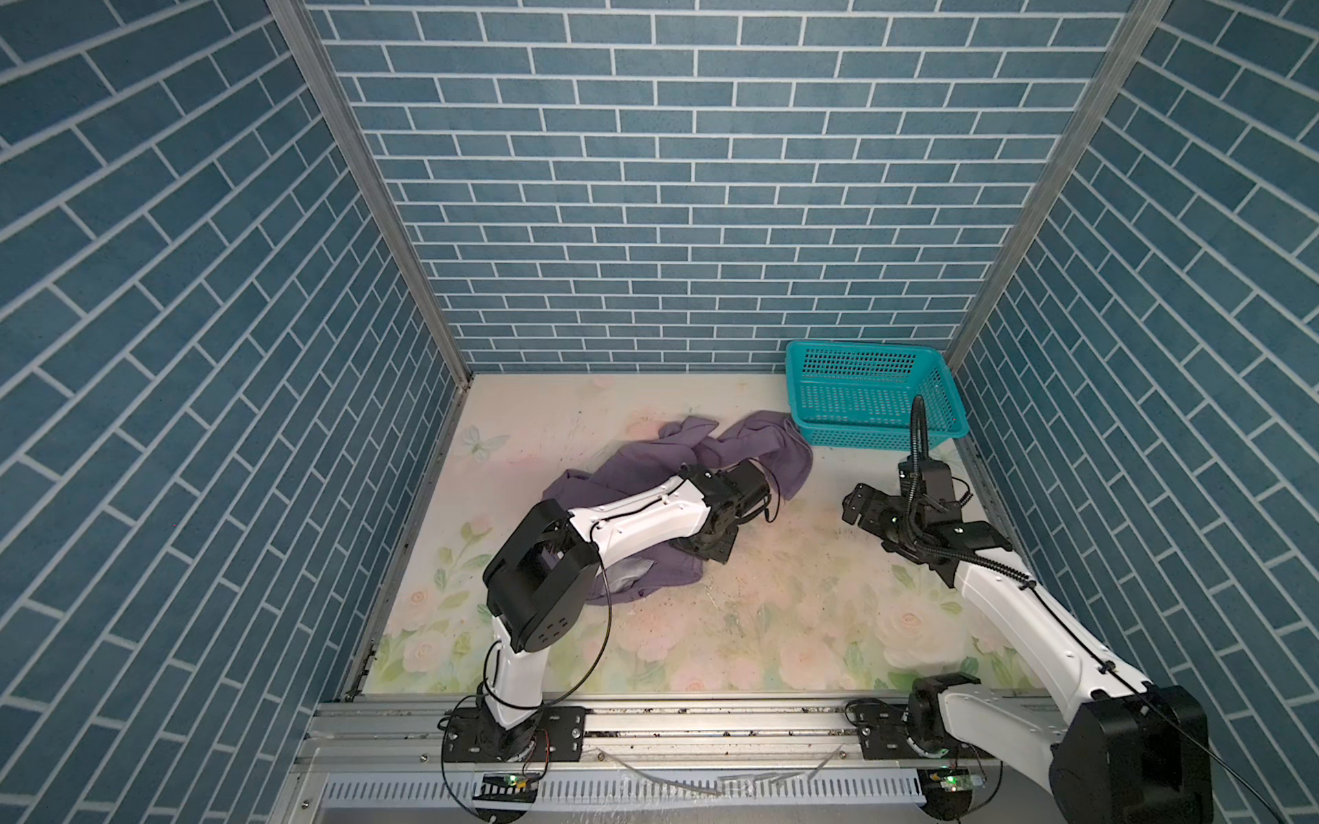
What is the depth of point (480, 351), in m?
1.216
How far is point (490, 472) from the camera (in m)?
1.068
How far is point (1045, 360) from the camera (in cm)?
92.9
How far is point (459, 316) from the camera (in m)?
1.132
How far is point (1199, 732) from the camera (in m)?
0.401
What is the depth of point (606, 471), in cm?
97.7
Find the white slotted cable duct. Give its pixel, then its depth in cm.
(872, 787), 71.5 cm
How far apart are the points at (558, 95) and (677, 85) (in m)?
0.187
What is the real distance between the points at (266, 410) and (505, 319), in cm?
53.4
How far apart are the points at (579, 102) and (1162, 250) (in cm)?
88.5
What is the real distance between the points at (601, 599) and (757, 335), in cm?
67.4
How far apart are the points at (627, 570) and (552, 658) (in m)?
0.182
